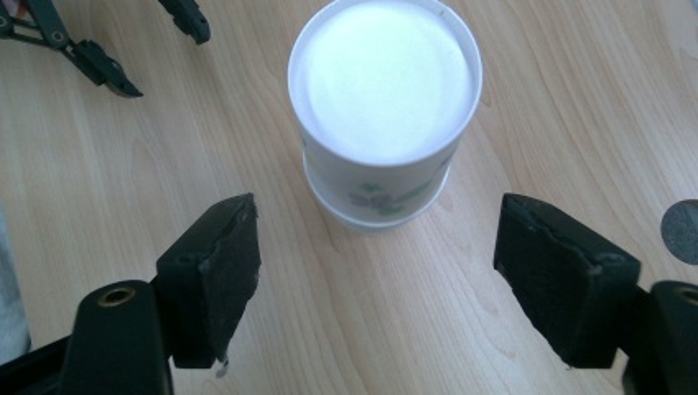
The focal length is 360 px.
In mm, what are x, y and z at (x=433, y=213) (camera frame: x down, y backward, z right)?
(13, -280, 67)

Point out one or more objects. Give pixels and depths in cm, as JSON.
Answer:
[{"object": "dark round disc", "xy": [680, 229], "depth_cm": 26.7}, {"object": "top cup", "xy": [382, 106], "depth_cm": 11.3}]

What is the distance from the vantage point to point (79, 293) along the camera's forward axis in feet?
0.945

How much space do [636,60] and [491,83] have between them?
11.7 cm

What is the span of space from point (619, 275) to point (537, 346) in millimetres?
240

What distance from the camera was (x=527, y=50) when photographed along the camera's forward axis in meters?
0.293

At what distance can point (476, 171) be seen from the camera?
28.2 centimetres

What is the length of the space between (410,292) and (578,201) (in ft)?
0.484

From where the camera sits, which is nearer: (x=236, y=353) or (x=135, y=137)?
(x=236, y=353)

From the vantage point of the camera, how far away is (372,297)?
0.900 feet

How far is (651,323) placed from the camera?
2.37 inches

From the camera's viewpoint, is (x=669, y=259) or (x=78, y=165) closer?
(x=669, y=259)

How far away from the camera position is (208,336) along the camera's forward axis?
2.70 inches

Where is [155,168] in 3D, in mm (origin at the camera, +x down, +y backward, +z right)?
(-24, -298, -161)

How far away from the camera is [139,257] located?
0.947 feet

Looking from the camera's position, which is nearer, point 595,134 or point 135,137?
point 595,134

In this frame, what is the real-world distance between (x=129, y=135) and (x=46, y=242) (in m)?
0.111

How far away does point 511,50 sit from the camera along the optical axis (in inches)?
11.55
